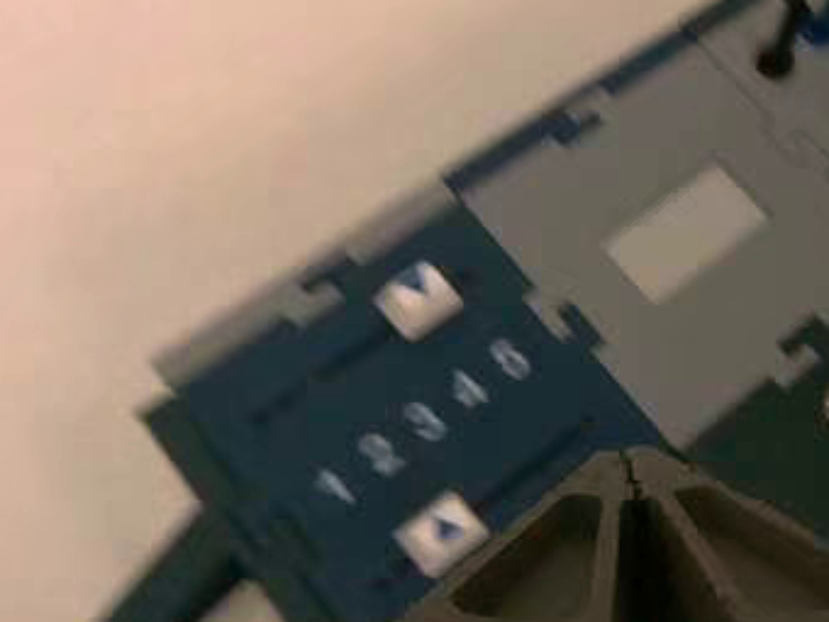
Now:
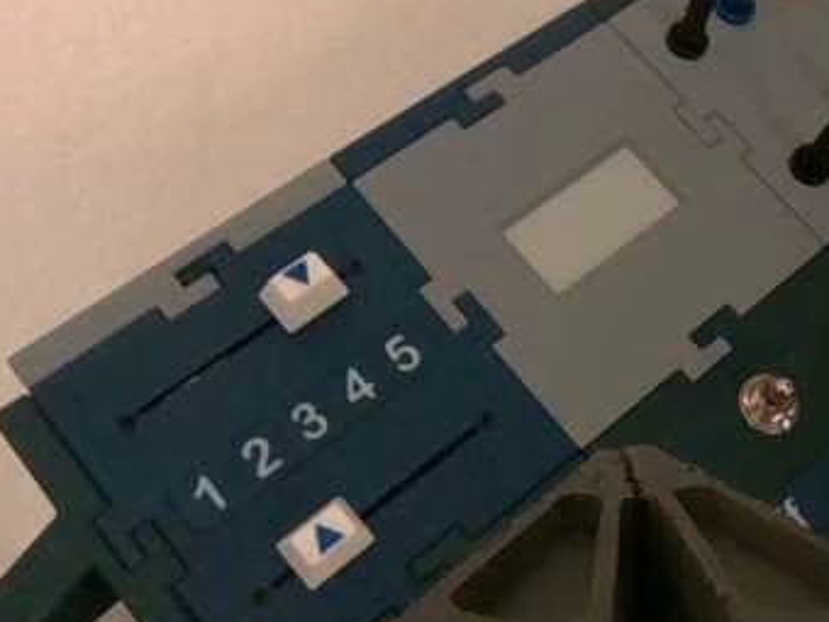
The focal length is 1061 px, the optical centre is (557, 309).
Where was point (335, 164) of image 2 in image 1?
[444, 181]
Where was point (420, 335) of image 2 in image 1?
[526, 342]
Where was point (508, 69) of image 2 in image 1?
[604, 90]
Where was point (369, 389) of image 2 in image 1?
[479, 391]
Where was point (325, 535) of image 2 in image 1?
[443, 527]
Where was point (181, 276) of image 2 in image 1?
[307, 286]
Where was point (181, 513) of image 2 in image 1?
[311, 506]
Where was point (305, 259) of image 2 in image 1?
[422, 270]
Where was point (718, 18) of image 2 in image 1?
[803, 39]
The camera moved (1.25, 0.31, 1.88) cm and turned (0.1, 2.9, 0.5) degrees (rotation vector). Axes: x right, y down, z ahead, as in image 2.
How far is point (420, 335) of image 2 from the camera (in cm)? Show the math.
In image 1: (526, 342)
Lens distortion: small
Without the rotation = (526, 342) rotated by (-0.1, -2.9, -0.5) degrees = (472, 344)
Shift in x = 472 − 420 = 52 px
Pixels from centre = 472 − 557 = -85 px
Depth = (focal length × move right − pixels from centre × move ahead) / shift = (1061 × 1.25 − (-85) × 1.88) / 52 = (1326.25 − (-159.8)) / 52 = 1486.05 / 52 = 28.6 cm
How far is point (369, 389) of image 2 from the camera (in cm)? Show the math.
In image 1: (479, 391)
Lens distortion: small
Without the rotation = (479, 391) rotated by (-0.1, -2.9, -0.5) degrees = (425, 394)
Shift in x = 425 − 369 = 56 px
Pixels from centre = 425 − 557 = -132 px
Depth = (focal length × move right − pixels from centre × move ahead) / shift = (1061 × 1.25 − (-132) × 1.88) / 56 = (1326.25 − (-248.16)) / 56 = 1574.41 / 56 = 28.1 cm
